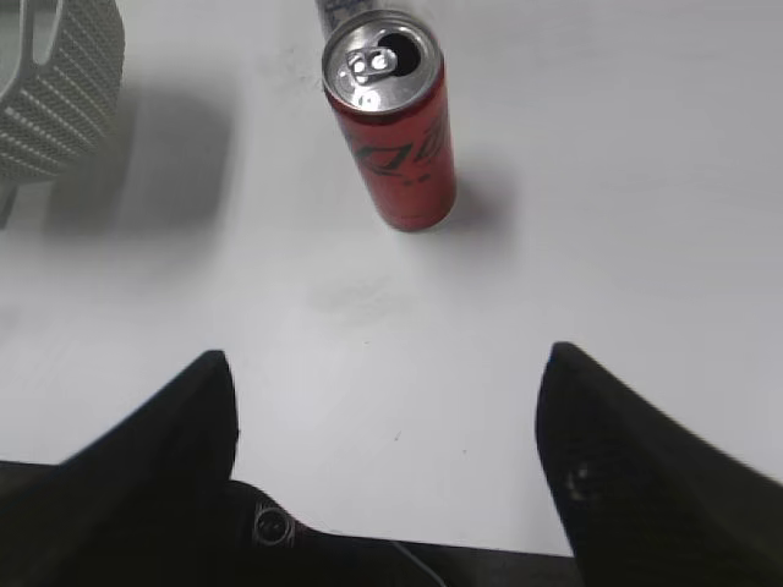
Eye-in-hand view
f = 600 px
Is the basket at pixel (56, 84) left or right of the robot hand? left
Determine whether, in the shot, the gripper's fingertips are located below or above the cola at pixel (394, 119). below
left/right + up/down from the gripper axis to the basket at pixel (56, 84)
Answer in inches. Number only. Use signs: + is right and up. (-6.1, 1.4)
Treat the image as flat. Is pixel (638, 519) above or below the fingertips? below
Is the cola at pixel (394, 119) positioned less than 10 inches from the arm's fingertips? yes
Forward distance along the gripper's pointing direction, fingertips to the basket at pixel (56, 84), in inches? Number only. 8.1
